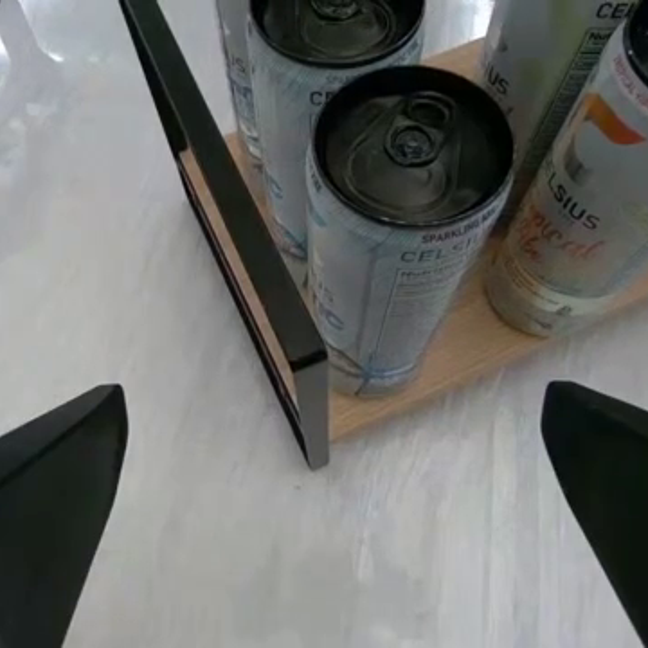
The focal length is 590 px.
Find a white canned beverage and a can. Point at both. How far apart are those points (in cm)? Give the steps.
White canned beverage: pixel (324, 42), depth ~ 17.5 cm
Can: pixel (413, 144), depth ~ 15.8 cm
Gap across the image ~ 4.3 cm
Depth gap = 17.5 - 15.8 = 1.7 cm
Distance = sqrt(gap across the image**2 + depth gap**2) = sqrt(4.3**2 + 1.7**2) = 4.6 cm
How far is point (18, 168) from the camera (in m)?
0.42
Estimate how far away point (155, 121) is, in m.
0.43
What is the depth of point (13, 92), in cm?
45.2
